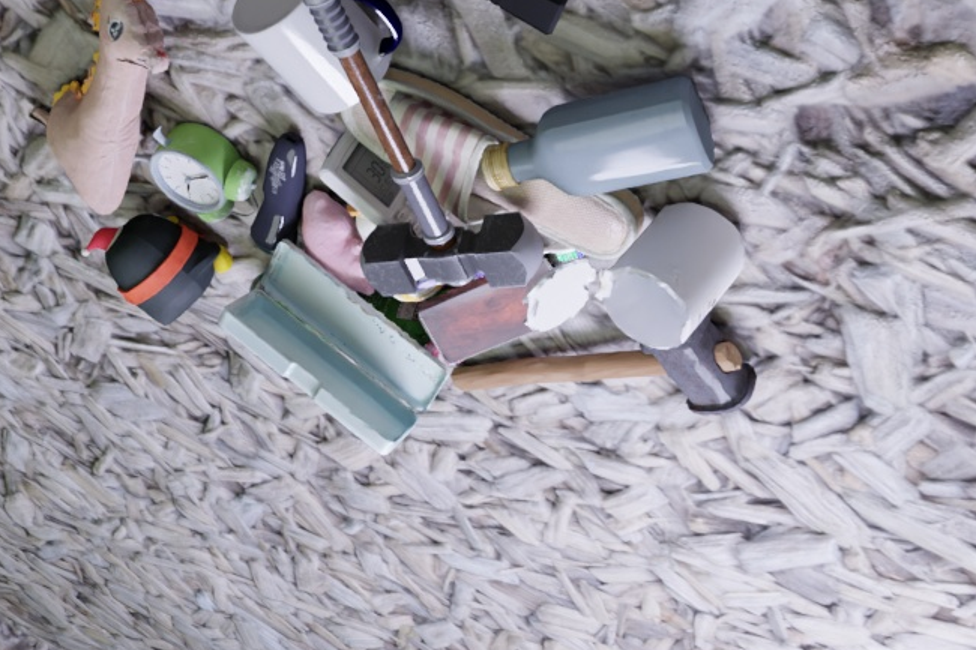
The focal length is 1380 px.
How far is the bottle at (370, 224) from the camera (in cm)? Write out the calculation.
Edge pixels: (383, 207), (383, 295)
Physical size across the line of sight ≈ 7.7 cm
Apparent size = 295 - 207 = 88 px
Depth = focal length · physical size / apparent size = 1380 · 7.7 / 88 = 120.8 cm
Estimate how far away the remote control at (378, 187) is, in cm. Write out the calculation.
Edge pixels: (327, 155), (459, 226)
Physical size across the line of sight ≈ 12.6 cm
Apparent size = √((459 - 327)² + (226 - 155)²) = 150 px
Depth = focal length · physical size / apparent size = 1380 · 12.6 / 150 = 115.9 cm
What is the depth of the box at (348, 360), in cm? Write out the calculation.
Edge pixels: (253, 284), (421, 412)
Physical size across the line of sight ≈ 18.9 cm
Apparent size = √((421 - 253)² + (412 - 284)²) = 211 px
Depth = focal length · physical size / apparent size = 1380 · 18.9 / 211 = 123.6 cm
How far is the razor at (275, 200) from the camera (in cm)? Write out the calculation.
Edge pixels: (296, 132), (267, 252)
Physical size across the line of sight ≈ 11.2 cm
Apparent size = √((296 - 267)² + (252 - 132)²) = 123 px
Depth = focal length · physical size / apparent size = 1380 · 11.2 / 123 = 125.7 cm
